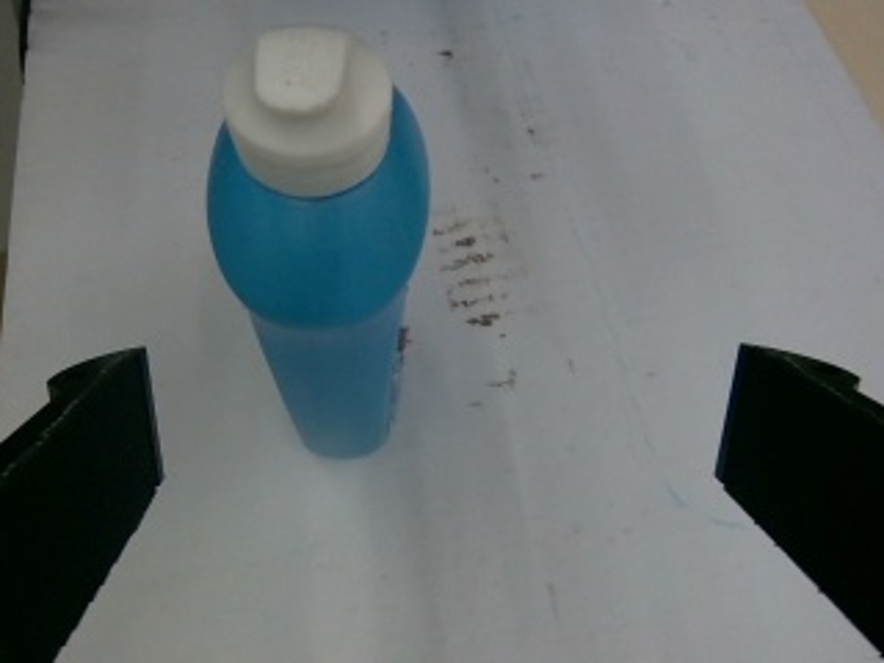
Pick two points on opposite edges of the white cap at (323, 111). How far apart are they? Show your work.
Real size ≈ 3.0 cm
Edges: (227, 111), (390, 111)
Apparent size = 390 - 227 = 163 px
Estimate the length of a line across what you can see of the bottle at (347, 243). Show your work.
Real size ≈ 4.6 cm
Edges: (214, 243), (421, 243)
Apparent size = 421 - 214 = 207 px
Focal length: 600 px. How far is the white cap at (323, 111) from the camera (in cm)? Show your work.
Distance from the camera = focal length * real size / apparent size = 600 * 3.0 / 163 = 11.0 cm
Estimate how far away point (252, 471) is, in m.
0.27
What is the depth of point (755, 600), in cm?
25.4
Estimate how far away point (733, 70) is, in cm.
37.2
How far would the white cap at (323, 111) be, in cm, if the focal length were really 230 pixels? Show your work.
Distance from the camera = focal length * real size / apparent size = 230 * 3.0 / 163 = 4.2 cm
